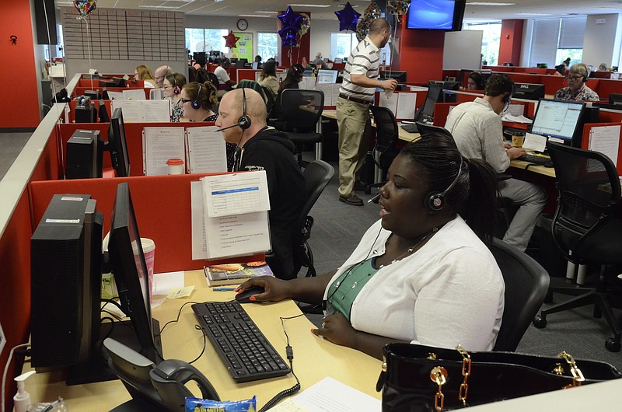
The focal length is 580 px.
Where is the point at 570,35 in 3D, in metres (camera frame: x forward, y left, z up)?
(19.19, -8.55, 5.63)

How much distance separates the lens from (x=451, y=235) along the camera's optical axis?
4.70 feet

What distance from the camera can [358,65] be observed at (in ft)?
17.2

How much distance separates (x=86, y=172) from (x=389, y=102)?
4167 mm

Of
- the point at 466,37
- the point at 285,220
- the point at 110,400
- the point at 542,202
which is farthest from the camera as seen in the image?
the point at 466,37

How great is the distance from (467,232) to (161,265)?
1.08m

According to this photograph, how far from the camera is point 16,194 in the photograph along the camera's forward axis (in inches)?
59.8

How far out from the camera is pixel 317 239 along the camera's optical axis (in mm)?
4562

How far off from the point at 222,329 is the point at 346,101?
419 cm

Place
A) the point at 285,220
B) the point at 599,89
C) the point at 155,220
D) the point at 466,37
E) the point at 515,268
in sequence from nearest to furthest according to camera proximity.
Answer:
the point at 515,268, the point at 155,220, the point at 285,220, the point at 599,89, the point at 466,37

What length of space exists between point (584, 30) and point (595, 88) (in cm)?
1072

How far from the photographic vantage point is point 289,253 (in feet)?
8.72

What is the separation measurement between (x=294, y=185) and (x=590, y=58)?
57.6ft

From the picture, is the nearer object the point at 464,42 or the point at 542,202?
the point at 542,202

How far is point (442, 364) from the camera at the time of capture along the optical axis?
766 millimetres

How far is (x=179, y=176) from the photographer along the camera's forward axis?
6.47 feet

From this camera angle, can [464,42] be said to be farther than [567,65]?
No

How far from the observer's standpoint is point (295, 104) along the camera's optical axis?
6781mm

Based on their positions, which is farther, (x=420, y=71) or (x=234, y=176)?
(x=420, y=71)

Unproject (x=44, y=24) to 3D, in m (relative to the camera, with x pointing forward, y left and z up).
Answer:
(4.58, 2.09, 1.43)

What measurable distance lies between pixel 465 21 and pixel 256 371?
900 inches

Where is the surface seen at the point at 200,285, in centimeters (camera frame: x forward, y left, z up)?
(192, 36, -26)

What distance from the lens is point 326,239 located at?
4539 mm
